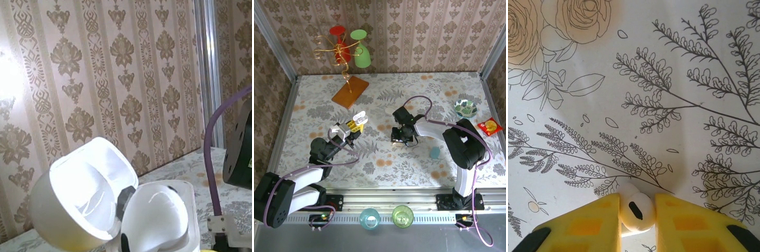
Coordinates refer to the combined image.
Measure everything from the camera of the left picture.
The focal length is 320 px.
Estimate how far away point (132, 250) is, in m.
0.07
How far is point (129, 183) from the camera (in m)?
0.09
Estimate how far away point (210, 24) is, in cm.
85.9
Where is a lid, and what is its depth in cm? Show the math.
Position in the image: (80, 195)
Edge pixels: (60, 158), (108, 240)
Apparent size = √((108 - 60)² + (240 - 158)²) = 95 px
Real size ≈ 2.2 cm
Depth = focal length · real size / apparent size = 320 · 2.2 / 95 = 7.4 cm
